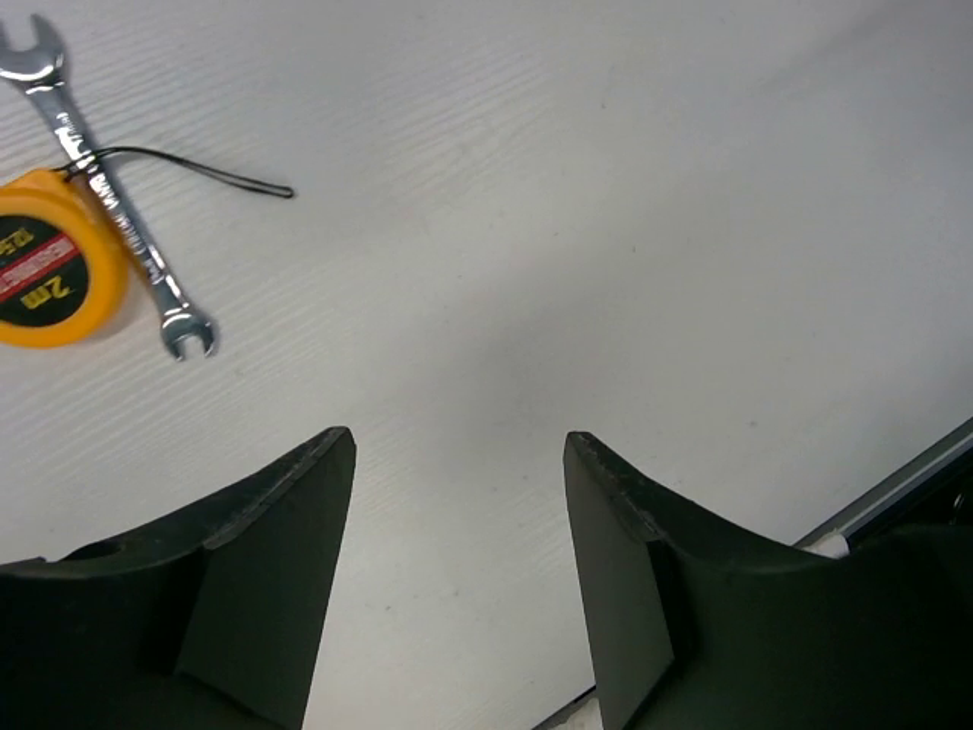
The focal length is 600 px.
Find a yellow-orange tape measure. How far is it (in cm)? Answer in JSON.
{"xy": [63, 254], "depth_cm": 20.8}
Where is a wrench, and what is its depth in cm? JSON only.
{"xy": [35, 69], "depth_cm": 21.0}
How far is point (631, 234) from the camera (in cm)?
29.2
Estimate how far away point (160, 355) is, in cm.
24.3
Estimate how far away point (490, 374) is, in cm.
28.7
